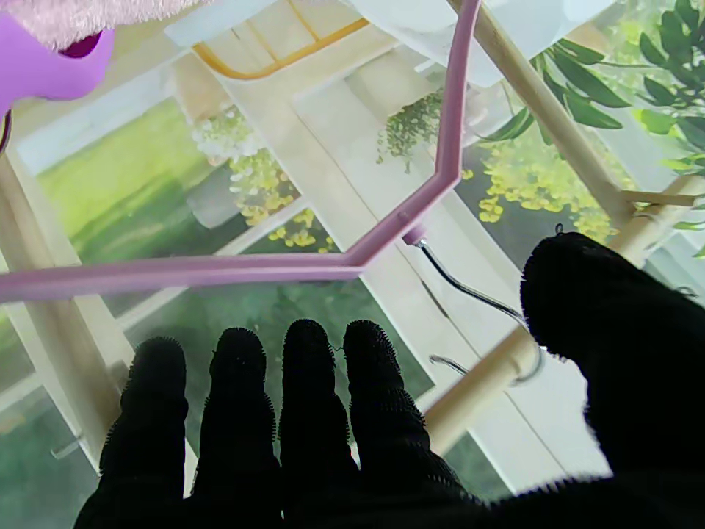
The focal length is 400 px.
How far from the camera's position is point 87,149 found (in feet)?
1.309

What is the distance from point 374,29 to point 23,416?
528 mm

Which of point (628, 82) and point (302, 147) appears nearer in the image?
point (302, 147)

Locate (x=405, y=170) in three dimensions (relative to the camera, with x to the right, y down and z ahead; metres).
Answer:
(0.054, -0.097, 0.415)

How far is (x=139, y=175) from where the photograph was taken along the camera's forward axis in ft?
1.307

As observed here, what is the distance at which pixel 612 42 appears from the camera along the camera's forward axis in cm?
46.3

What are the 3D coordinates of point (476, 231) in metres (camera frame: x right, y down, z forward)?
(0.126, -0.033, 0.416)

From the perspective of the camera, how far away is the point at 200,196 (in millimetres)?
398

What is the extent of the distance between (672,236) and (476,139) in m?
0.237

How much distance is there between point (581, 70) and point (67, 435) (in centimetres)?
65.0

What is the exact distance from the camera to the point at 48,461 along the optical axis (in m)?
0.358

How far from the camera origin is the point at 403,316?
1.314ft

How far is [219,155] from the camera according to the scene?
40.6cm

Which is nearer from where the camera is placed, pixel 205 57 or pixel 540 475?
pixel 540 475

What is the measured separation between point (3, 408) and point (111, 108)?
1.023 ft

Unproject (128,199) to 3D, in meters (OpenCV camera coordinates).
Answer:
(-0.226, -0.066, 0.395)

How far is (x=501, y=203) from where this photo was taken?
419 mm

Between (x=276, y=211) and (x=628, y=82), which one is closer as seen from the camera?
(x=276, y=211)

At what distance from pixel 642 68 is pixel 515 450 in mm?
440

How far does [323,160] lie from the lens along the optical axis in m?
0.412

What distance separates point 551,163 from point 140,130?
42.9 centimetres
